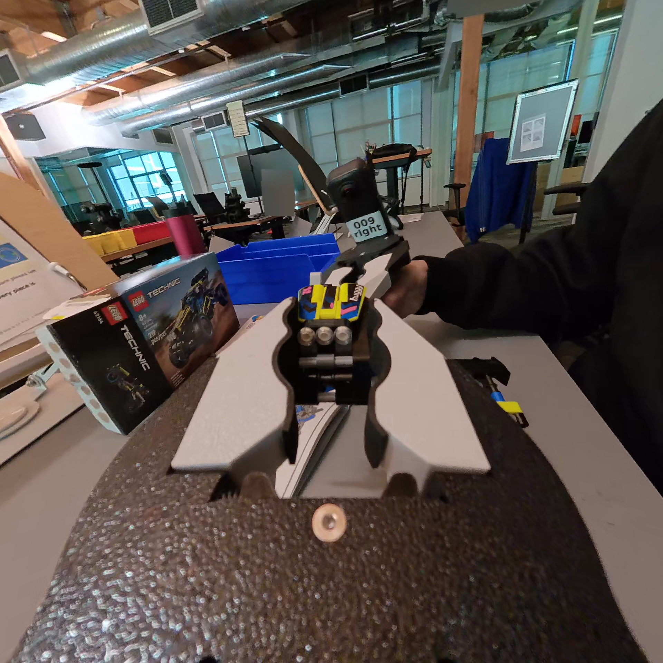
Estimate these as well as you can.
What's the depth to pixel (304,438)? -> 0.244 meters.
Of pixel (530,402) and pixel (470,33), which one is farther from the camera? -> Pixel (470,33).
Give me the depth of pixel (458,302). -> 0.361 meters.
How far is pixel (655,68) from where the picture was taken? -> 2.552 meters.
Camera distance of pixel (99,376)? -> 0.279 meters.
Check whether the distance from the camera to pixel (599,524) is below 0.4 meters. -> Yes.
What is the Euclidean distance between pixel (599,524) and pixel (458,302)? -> 0.245 meters.
